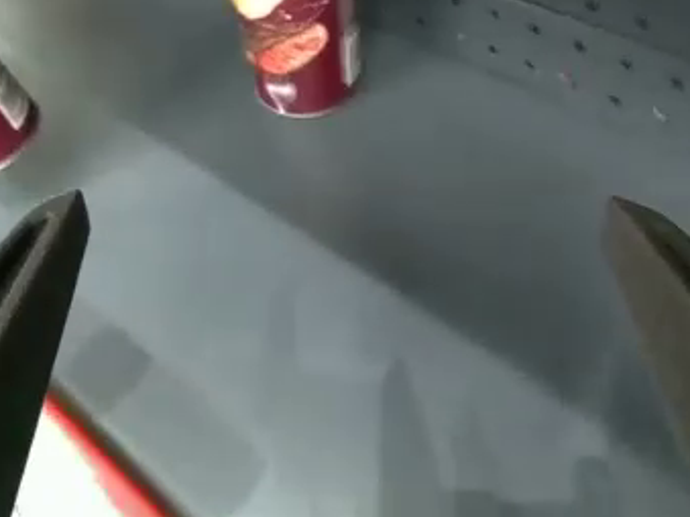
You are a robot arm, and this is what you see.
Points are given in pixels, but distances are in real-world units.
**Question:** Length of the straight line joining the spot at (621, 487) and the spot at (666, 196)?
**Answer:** About 15.3 cm apart.

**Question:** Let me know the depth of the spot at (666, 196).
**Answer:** I'd say 35.1 cm.

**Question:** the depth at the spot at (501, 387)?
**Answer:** It's about 30.6 cm away.

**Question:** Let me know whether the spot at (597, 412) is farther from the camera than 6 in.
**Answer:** yes

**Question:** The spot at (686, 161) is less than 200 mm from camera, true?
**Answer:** no

